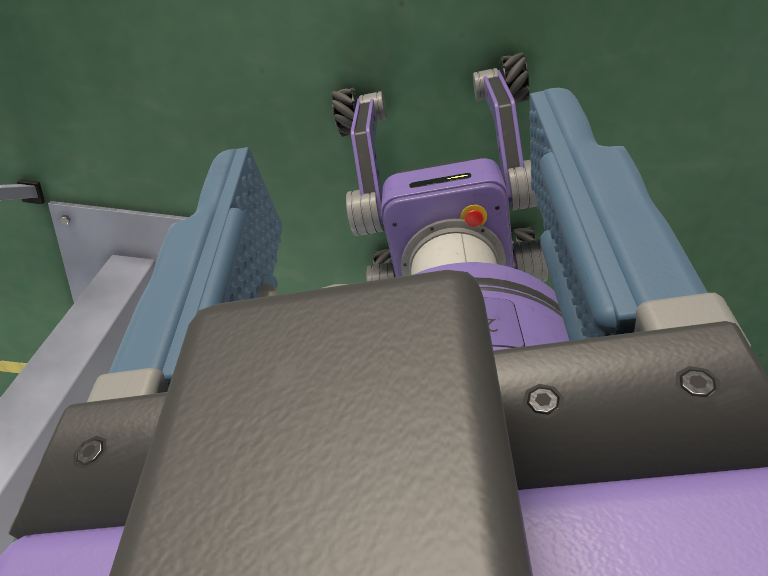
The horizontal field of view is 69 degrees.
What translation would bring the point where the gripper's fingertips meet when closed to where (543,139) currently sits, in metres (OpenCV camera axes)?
(0.034, 0.000, -0.027)

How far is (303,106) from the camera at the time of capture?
1.304 meters

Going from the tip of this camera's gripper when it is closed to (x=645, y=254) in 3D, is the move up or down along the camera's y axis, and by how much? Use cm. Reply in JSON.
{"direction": "down", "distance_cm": 2.8}

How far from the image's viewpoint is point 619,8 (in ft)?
3.821

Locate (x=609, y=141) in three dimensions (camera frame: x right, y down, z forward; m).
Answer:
(0.535, -0.348, 1.331)

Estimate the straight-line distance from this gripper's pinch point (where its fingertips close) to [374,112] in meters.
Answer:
1.101

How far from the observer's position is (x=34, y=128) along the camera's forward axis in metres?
1.355

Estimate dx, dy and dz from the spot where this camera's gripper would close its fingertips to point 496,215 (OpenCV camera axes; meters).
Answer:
(0.199, -0.096, 0.854)

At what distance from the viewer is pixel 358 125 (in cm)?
111.3

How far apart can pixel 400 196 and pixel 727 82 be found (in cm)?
82.4

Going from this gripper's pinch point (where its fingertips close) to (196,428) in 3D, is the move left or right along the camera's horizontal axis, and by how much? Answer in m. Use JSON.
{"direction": "left", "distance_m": 0.019}

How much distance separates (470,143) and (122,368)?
1.320m

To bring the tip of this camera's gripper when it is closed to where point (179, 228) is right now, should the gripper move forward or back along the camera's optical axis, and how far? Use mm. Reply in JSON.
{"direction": "back", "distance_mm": 27}

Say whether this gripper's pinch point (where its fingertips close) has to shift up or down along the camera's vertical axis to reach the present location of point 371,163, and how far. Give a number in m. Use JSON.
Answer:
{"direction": "up", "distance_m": 0.206}

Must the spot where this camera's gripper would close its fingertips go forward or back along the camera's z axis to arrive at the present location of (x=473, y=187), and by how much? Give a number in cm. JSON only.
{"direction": "forward", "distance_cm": 82.7}

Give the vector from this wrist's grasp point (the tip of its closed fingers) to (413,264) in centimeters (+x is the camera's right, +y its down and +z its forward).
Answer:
(5.1, -0.9, 87.6)

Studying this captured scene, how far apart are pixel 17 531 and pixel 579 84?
1.370 m

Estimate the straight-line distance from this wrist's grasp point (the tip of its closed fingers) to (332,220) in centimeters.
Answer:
133.9

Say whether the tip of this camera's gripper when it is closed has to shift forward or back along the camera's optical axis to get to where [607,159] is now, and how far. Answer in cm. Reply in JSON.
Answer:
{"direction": "back", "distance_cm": 4.1}

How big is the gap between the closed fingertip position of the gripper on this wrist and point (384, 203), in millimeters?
869
